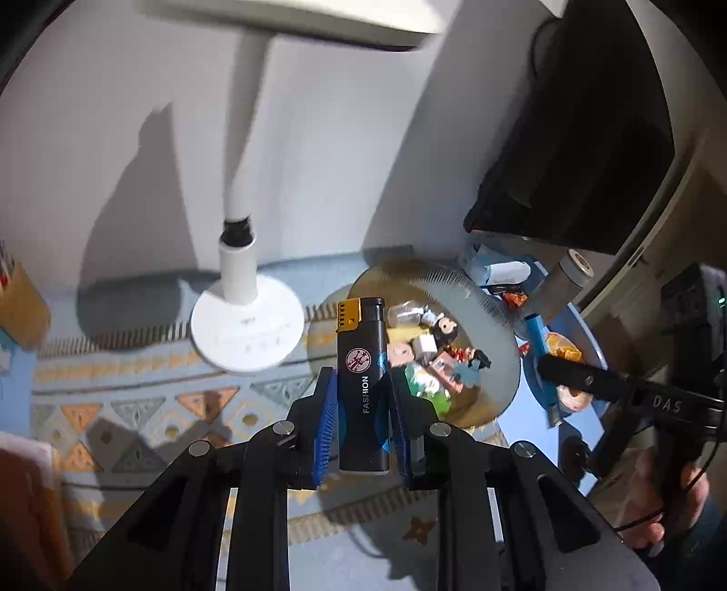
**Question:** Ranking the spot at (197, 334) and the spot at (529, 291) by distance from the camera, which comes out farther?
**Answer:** the spot at (529, 291)

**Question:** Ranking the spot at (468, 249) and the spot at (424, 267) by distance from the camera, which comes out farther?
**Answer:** the spot at (468, 249)

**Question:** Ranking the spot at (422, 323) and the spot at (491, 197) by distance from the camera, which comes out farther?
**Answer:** the spot at (422, 323)

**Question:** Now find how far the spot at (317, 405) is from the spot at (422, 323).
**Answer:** 35.8 cm

